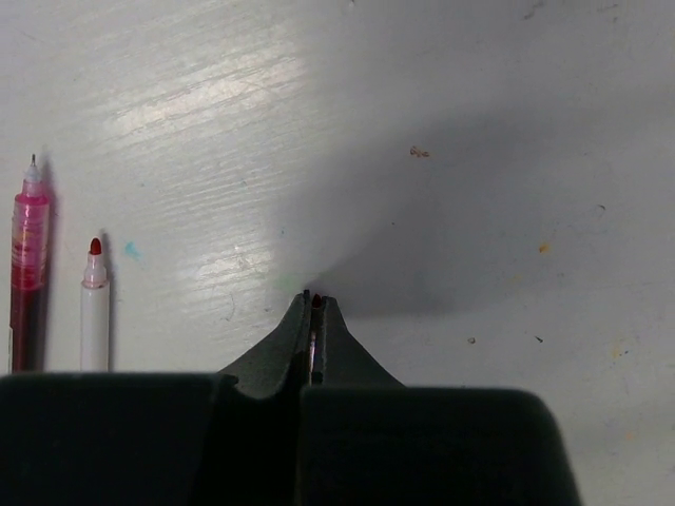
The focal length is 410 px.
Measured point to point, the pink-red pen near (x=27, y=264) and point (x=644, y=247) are 21.3 cm apart.
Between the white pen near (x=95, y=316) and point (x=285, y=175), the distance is 8.8 cm.
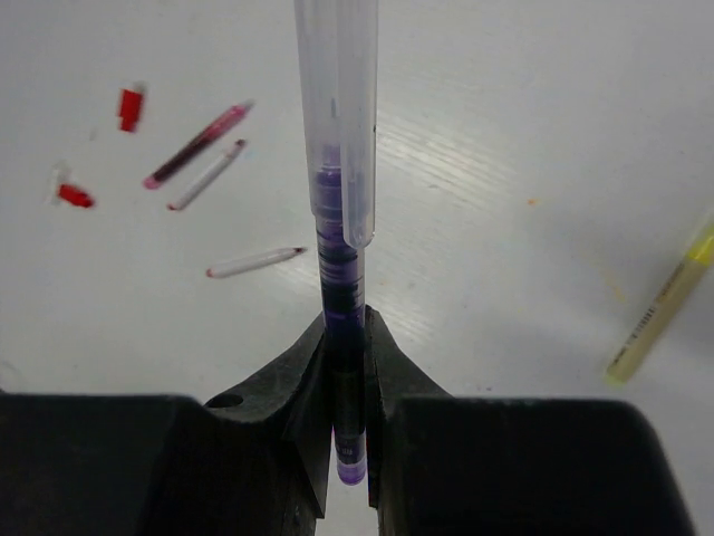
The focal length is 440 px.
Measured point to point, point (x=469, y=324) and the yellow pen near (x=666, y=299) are 10.9 cm apart.
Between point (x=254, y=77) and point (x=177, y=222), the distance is 13.5 cm.
